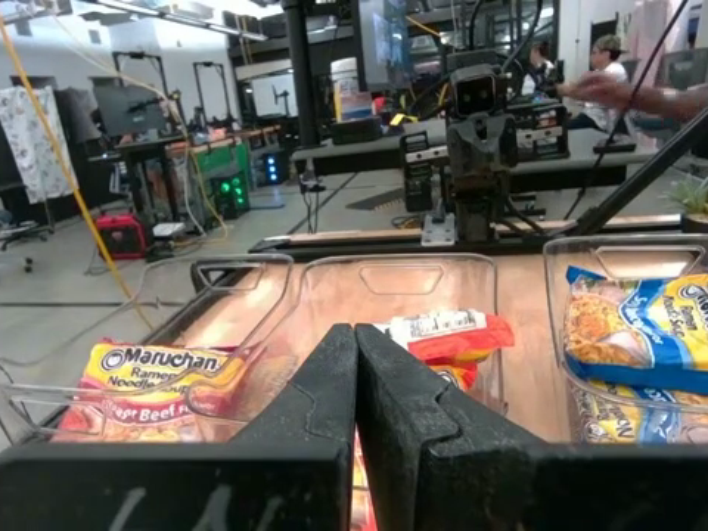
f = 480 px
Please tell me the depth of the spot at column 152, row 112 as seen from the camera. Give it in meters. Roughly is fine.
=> 4.24 m
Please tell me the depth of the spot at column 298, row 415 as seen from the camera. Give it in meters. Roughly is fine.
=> 0.06 m
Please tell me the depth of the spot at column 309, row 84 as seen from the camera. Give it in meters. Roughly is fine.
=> 1.22 m
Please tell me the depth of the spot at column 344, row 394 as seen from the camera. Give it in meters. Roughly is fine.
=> 0.07 m
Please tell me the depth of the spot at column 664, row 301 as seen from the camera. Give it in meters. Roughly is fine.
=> 0.39 m
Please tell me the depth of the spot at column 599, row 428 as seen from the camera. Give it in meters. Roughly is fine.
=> 0.31 m
